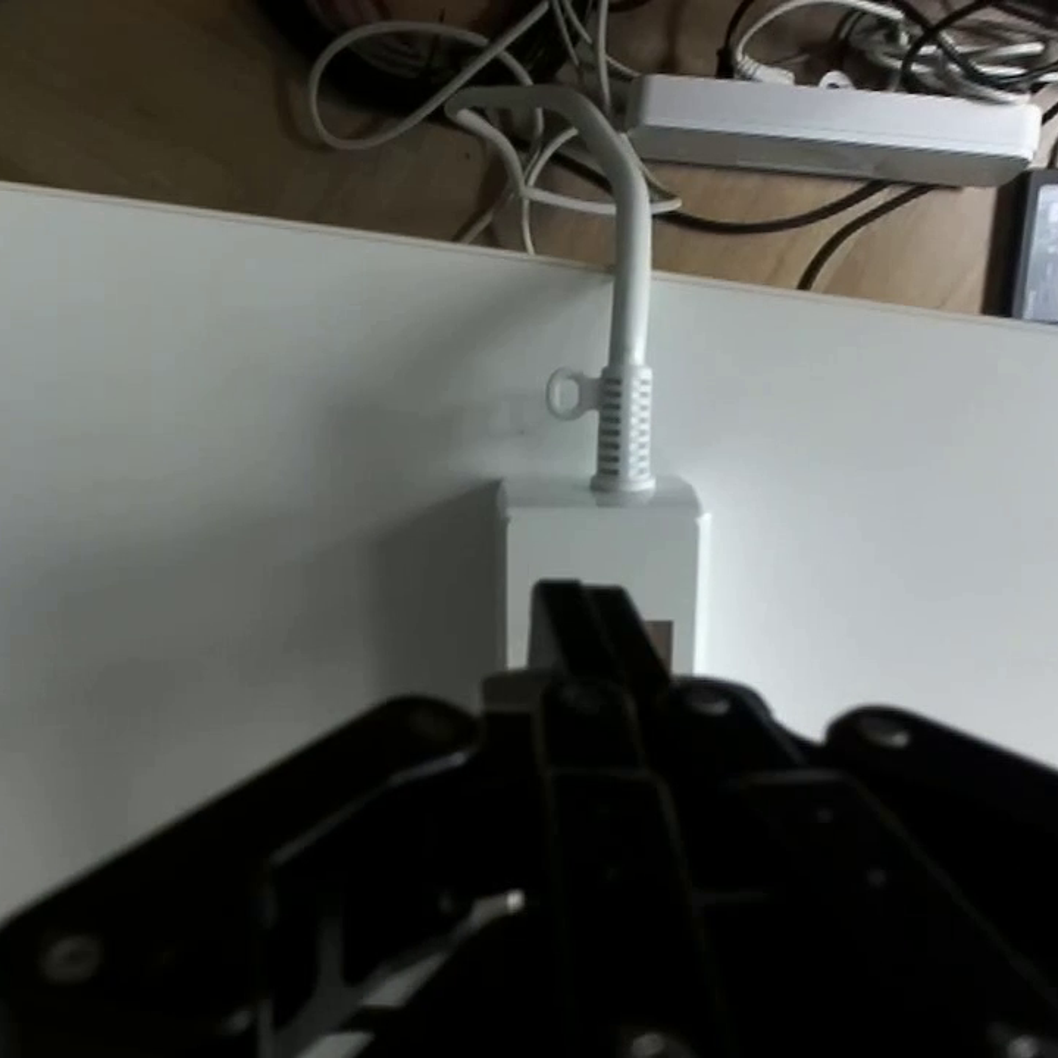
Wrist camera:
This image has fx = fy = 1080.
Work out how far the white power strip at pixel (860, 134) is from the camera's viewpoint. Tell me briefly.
Roughly 34.5in from the viewpoint.
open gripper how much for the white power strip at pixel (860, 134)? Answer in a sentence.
I'd say 2.8in.
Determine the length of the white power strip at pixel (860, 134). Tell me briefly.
About 12.8in, I think.
